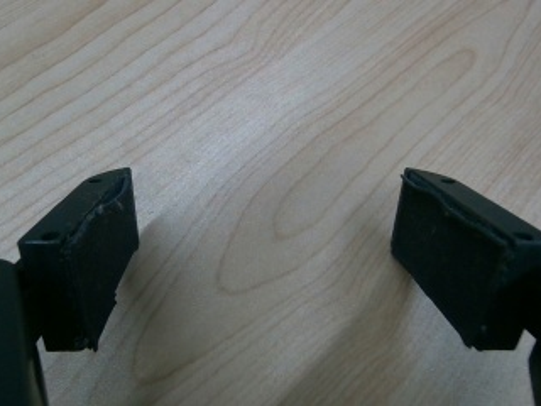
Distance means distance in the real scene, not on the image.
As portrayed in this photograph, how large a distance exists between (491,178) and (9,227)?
0.470ft

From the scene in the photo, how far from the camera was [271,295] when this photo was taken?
96 mm

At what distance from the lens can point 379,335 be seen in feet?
0.310

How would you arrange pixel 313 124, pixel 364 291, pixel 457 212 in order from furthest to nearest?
pixel 313 124 > pixel 364 291 > pixel 457 212

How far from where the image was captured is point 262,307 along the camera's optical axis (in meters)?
0.095

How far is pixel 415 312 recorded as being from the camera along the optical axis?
9.8 cm

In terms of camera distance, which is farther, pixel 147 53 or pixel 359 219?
pixel 147 53

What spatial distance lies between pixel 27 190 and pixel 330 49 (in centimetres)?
11.2

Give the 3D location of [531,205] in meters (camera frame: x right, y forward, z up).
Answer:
(0.077, 0.114, -0.001)

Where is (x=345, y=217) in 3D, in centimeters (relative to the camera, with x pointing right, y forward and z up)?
(2.1, 10.8, -0.4)

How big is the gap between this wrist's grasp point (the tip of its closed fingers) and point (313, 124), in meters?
0.035

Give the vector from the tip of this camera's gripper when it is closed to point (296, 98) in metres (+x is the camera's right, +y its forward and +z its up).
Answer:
(0.008, 0.012, 0.042)

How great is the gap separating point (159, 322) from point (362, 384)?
2.03 inches

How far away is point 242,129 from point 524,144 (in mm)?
91

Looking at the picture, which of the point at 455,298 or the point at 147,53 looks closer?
the point at 455,298

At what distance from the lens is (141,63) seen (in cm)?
12.6

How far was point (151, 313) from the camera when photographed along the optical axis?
91mm

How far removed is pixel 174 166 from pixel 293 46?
65 millimetres

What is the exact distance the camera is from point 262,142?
0.380 feet

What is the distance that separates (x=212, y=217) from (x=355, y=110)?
60mm

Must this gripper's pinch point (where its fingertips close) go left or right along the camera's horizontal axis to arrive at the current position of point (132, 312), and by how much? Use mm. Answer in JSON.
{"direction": "left", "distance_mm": 36}

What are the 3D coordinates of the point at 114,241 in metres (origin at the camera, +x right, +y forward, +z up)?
(-0.033, 0.074, -0.008)

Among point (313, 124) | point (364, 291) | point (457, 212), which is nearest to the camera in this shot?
point (457, 212)

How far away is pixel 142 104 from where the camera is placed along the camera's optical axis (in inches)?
4.68

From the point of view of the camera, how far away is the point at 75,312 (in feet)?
0.202

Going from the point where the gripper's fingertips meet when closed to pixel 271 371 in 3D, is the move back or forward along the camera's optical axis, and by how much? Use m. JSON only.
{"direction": "back", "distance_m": 0.025}

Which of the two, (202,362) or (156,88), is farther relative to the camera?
(156,88)
